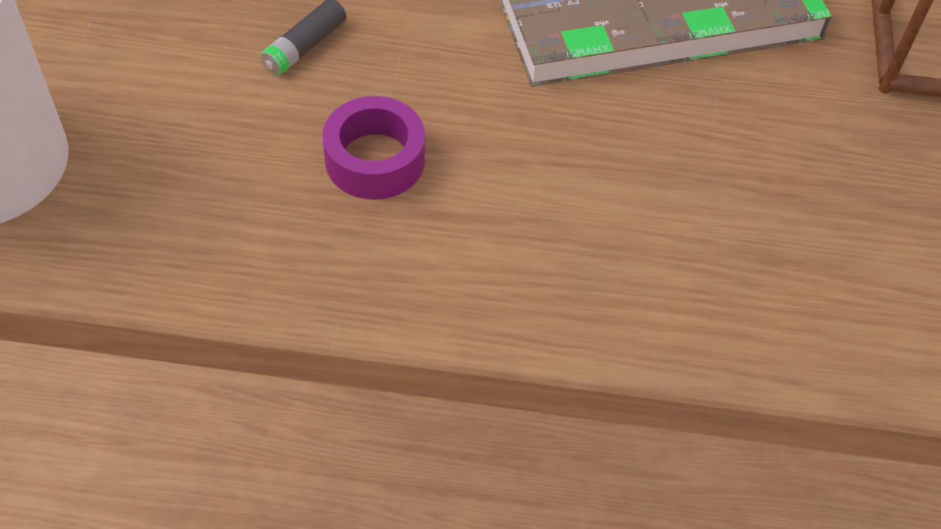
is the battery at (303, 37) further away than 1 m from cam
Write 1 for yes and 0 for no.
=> 0
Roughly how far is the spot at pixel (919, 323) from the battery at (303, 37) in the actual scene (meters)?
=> 0.322
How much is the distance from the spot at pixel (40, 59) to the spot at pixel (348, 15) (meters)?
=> 0.156
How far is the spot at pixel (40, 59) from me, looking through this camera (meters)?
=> 0.597
